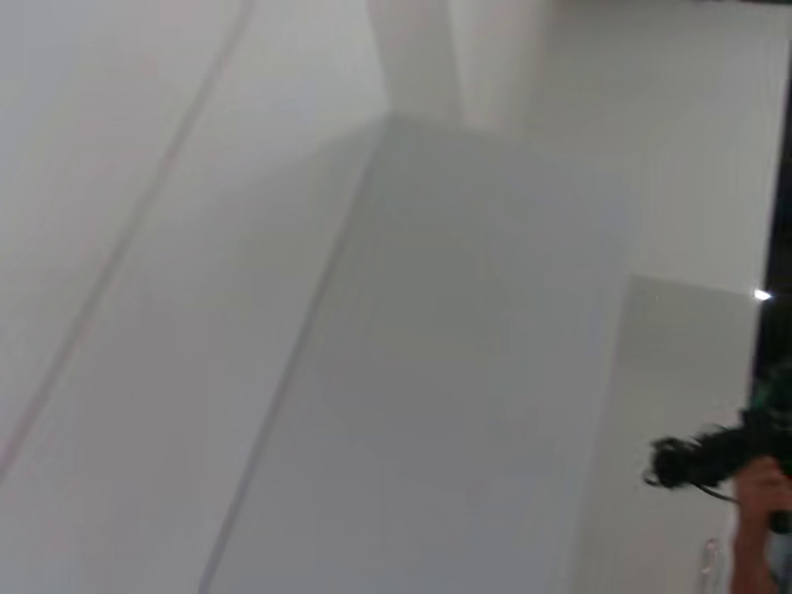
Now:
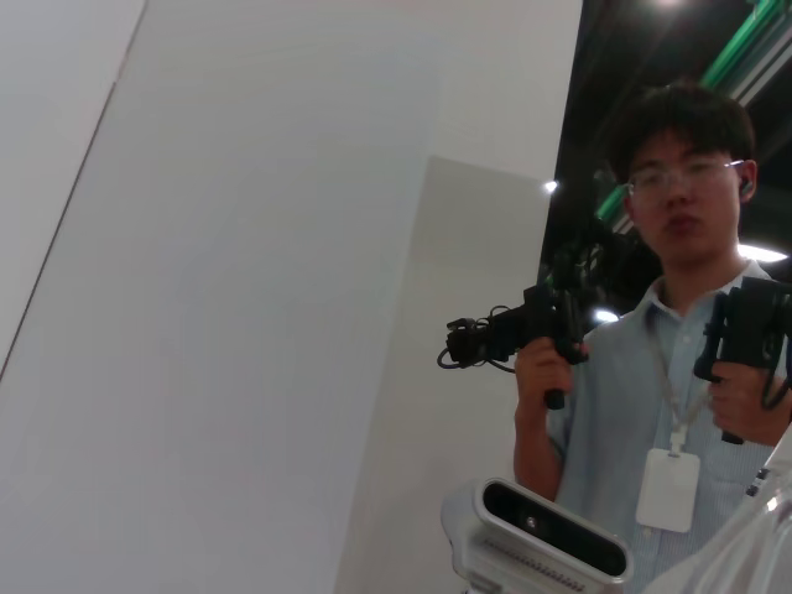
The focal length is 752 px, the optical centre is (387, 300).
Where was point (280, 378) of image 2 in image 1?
[481, 490]
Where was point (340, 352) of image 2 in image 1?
[539, 467]
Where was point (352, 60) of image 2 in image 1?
[545, 191]
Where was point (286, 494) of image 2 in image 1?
out of view
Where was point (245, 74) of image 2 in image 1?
[449, 210]
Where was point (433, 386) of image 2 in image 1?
[632, 505]
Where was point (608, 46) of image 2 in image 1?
out of view
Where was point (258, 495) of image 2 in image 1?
out of view
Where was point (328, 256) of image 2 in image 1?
[525, 373]
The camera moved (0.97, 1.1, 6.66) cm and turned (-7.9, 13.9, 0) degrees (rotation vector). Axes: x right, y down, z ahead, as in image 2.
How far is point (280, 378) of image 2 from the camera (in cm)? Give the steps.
Same point in image 1: (481, 490)
Lens distortion: small
With the camera's turn undone = (481, 490) rotated by (7.9, -13.9, 0) degrees = (297, 382)
Parallax in x = 297 - 280 = 17 px
Pixels from centre = 297 - 387 = -90 px
Depth = (focal length · move right - pixels from centre · move ahead) / parallax = (752 · 0.97 - (-90) · 6.66) / 17 = (729.44 - (-599.4)) / 17 = 1328.84 / 17 = 78.2 cm
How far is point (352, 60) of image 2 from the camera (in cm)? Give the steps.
Same point in image 1: (545, 191)
Lens distortion: small
With the camera's turn undone = (545, 191) rotated by (7.9, -13.9, 0) degrees = (362, 85)
Parallax in y = 85 - 60 = 25 px
Pixels from centre = 85 - 300 = -215 px
Depth = (focal length · move down - pixels from centre · move ahead) / parallax = (752 · 1.1 - (-215) · 6.66) / 25 = (827.2 - (-1431.9)) / 25 = 2259.1 / 25 = 90.4 cm
